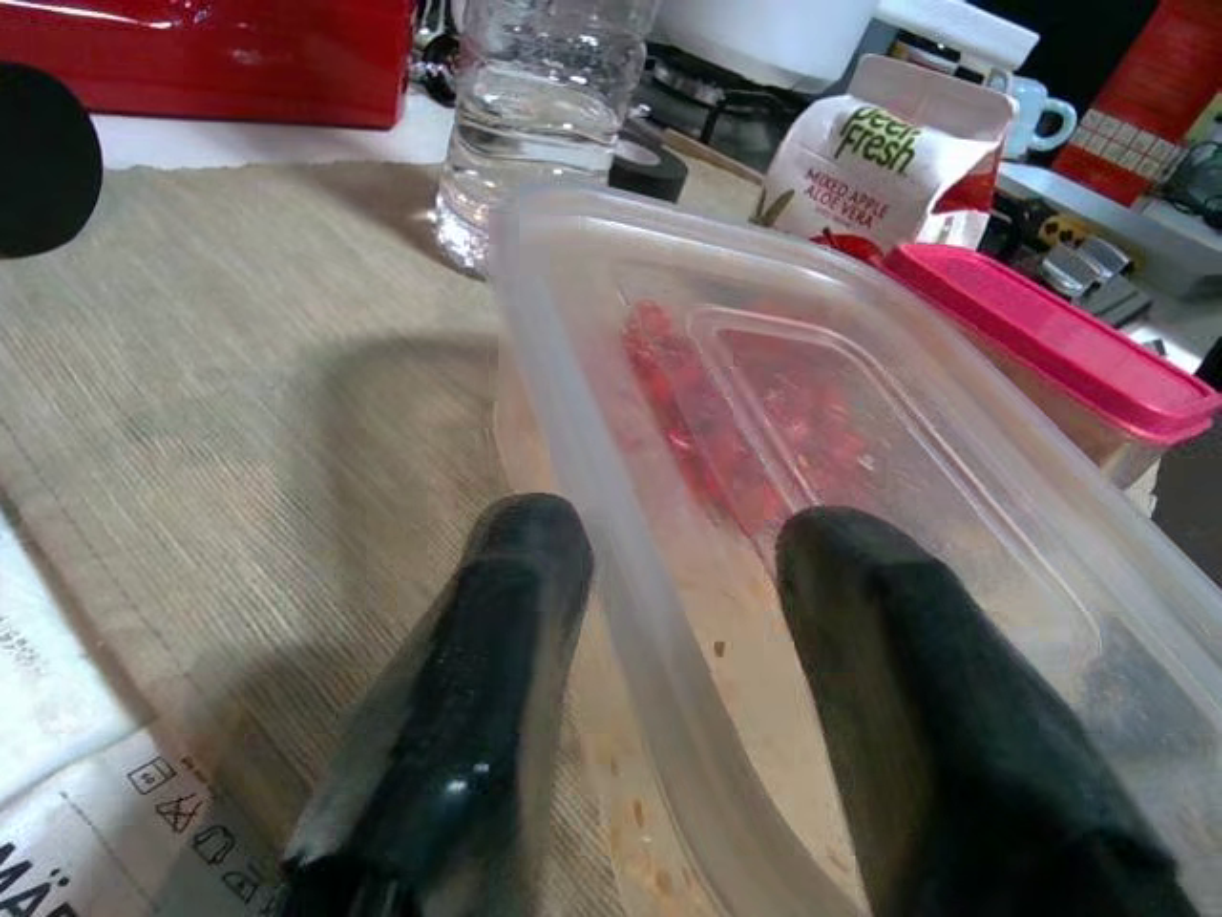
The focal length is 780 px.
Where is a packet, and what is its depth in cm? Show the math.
Pixel: (888, 163)
Edges: (788, 130), (991, 193)
Span in pixels = √((991 - 788)² + (193 - 130)²) = 213 px
Actual span ≈ 8.3 cm
Distance = focal length · actual span / span in pixels = 780 · 8.3 / 213 = 30.4 cm
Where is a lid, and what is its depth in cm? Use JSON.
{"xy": [1121, 381], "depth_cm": 20.3}
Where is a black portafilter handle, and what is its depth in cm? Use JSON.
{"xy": [489, 677], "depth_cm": 6.2}
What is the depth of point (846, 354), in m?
0.22
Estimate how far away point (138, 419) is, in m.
0.18
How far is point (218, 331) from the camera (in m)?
0.22
